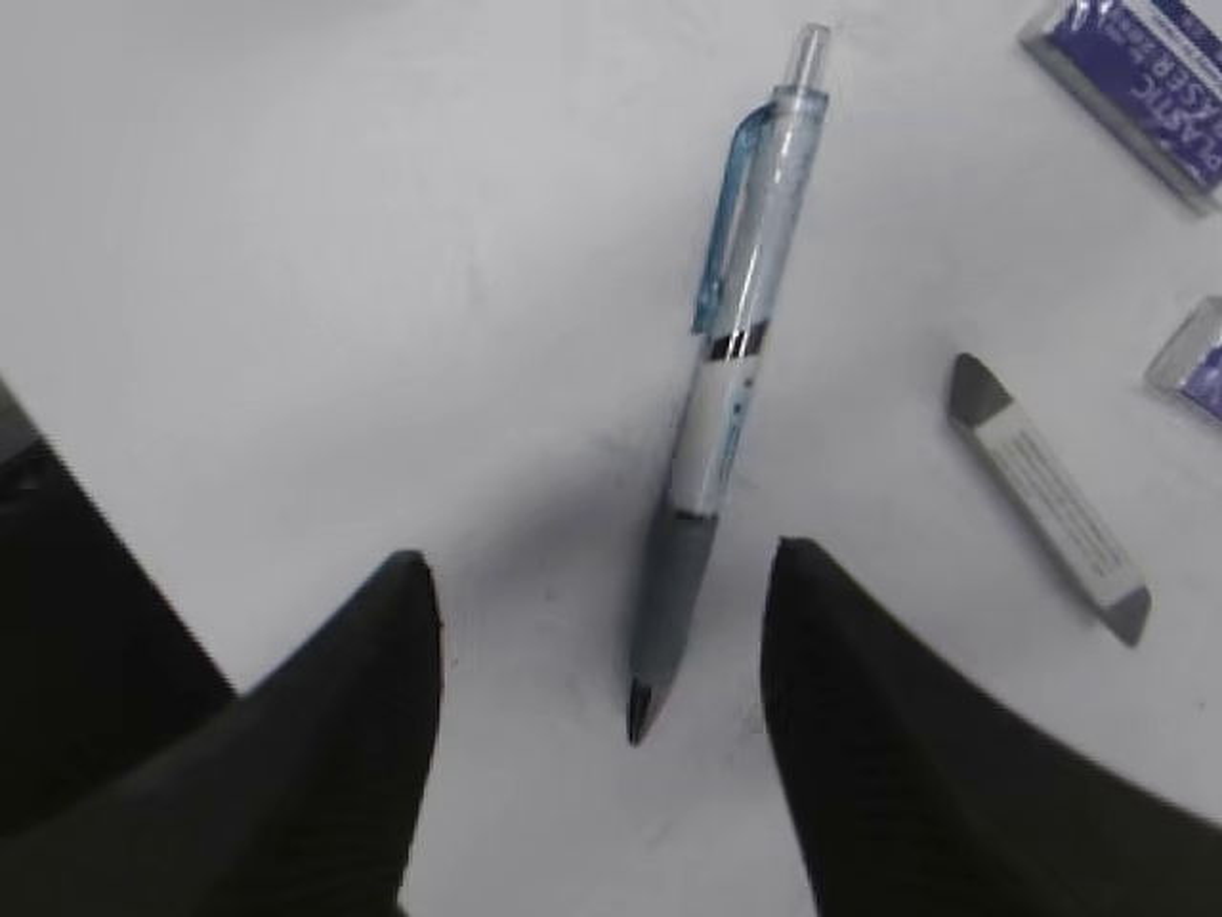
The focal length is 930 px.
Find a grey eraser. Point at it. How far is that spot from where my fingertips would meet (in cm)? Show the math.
Where the fingertips would meet: at (606, 621), depth ≈ 12.1 cm
Grey eraser: at (1049, 501), depth ≈ 18.1 cm
Ahead = object depth − fingertip depth = 18.1 − 12.1 = 6.0 cm
Right of the fingertips ≈ 8.4 cm
Down from the fingertips ≈ -1.1 cm
Straight-line distance = √(ahead² + right² + down²) = √(6.0² + 8.4² + (-1.1)²) = 10.4 cm
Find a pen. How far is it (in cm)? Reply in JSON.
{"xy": [728, 373], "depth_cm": 17.2}
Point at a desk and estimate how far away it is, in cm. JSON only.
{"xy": [342, 287], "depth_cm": 17.9}
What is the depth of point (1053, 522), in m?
0.18
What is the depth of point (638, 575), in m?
0.19
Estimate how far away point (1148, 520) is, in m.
0.18
